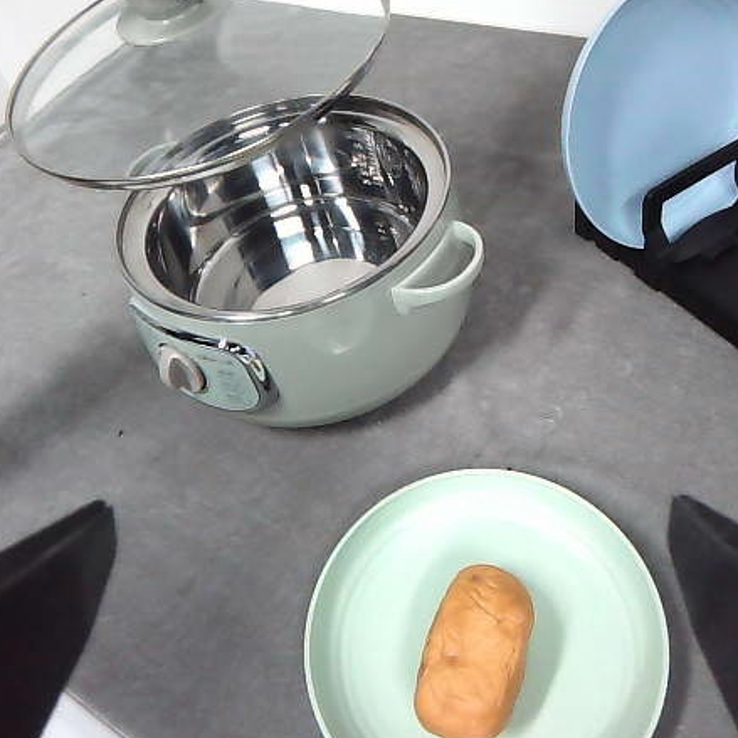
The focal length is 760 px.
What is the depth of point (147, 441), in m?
0.580
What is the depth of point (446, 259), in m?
0.498
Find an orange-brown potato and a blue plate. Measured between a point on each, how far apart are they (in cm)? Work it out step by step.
Orange-brown potato: at (469, 678), depth ≈ 38.2 cm
Blue plate: at (678, 74), depth ≈ 57.7 cm
Difference in the image plane ≈ 41.0 cm
Depth difference = 57.7 - 38.2 = 19.5 cm
Total distance = sqrt(difference in the image plane^2 + depth difference^2) = sqrt(41.0^2 + 19.5^2) = 45.4 cm
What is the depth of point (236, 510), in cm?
52.8
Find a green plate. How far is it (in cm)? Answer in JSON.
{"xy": [597, 674], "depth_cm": 41.6}
